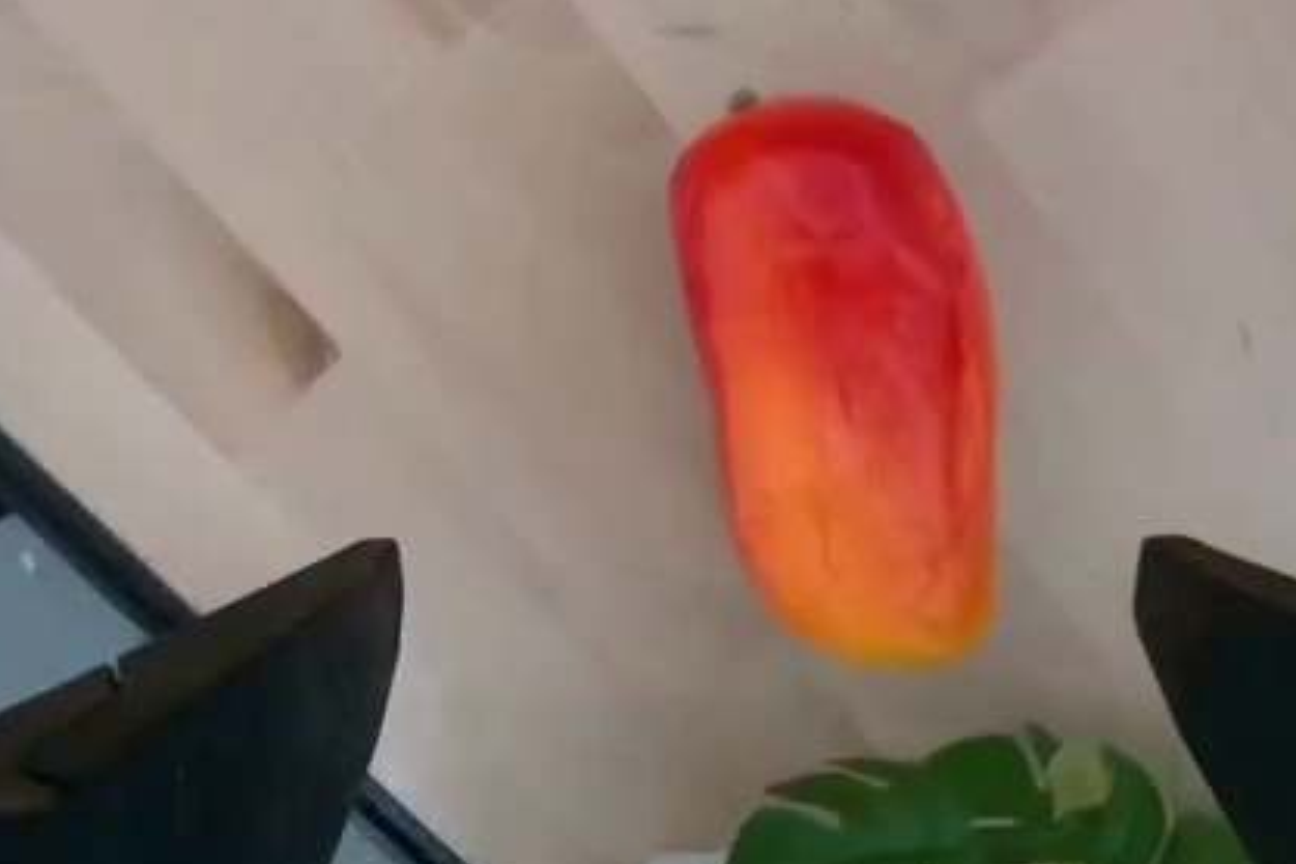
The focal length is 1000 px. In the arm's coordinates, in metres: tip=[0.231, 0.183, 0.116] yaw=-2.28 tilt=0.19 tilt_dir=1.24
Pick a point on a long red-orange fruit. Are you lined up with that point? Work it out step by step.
Long red-orange fruit: at (828, 256)
Spot straight below the gripper: (802, 351)
Offset right in the image ≈ 0.003 m
Offset up in the image ≈ 0.016 m
Image right, in the arm's axes = (cos(yaw), sin(yaw)) = (cos(-2.28), sin(-2.28)) = (-0.651, -0.759)
Image up, in the arm's axes = (-sin(yaw), cos(yaw)) = (0.759, -0.651)
Move = offset right × image right + offset up × image up = 0.003 × (-0.651, -0.759) + 0.016 × (0.759, -0.651) = (0.010, -0.013) m
New position = tip + move = (0.231, 0.183) + (0.010, -0.013) = (0.241, 0.170) m
Length of the move = √(0.010² + (-0.013)²) = 0.016 m
Lined up (within 0.02 m)? 0.016 < 0.02, so yes
